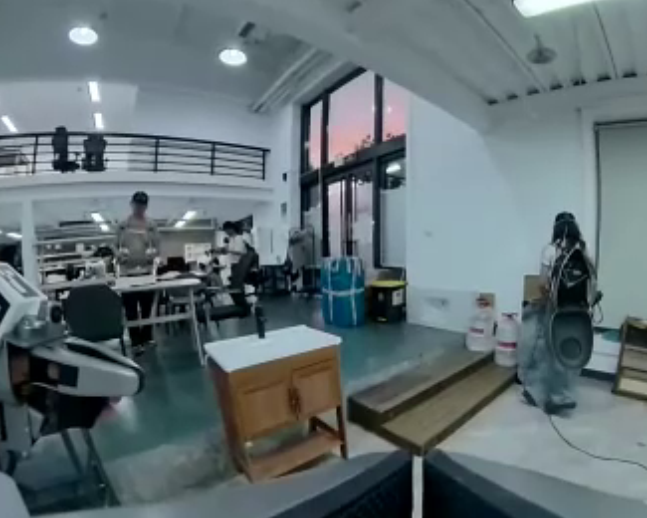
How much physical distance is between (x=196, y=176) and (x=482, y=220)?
21.285 feet

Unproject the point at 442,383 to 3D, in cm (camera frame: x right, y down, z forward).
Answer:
(91.8, 99.2, 213.2)

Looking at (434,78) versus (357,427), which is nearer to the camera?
(357,427)

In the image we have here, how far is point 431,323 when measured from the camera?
3559 mm

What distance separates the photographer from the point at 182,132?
718.9cm

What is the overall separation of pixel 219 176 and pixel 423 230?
5.512 metres

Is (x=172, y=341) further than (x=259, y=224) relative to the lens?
No

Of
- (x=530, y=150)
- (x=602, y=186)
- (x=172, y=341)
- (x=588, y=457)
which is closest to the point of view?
(x=588, y=457)

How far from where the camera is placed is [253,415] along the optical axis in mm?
1330

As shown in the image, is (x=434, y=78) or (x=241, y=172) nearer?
(x=434, y=78)

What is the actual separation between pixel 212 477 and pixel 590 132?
4.163m

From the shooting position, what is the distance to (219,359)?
140.2 centimetres

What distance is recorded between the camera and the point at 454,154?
3497 mm

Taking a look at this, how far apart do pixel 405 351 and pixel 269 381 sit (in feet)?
5.546

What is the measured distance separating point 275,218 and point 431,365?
6.149m

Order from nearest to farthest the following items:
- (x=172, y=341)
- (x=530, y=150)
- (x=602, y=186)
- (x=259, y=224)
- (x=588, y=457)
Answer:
(x=588, y=457) → (x=602, y=186) → (x=530, y=150) → (x=172, y=341) → (x=259, y=224)

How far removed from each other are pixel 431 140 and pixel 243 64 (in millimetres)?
4966

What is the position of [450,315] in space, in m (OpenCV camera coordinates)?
(1.487, 0.657, 3.304)

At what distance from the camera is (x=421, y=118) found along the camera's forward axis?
3969 millimetres

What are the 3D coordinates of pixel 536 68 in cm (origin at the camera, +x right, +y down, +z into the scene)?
(176.9, -185.9, 214.2)

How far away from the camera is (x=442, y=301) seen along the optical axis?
3413 mm

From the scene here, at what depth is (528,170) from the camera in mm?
2693

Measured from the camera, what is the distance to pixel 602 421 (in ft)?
4.362
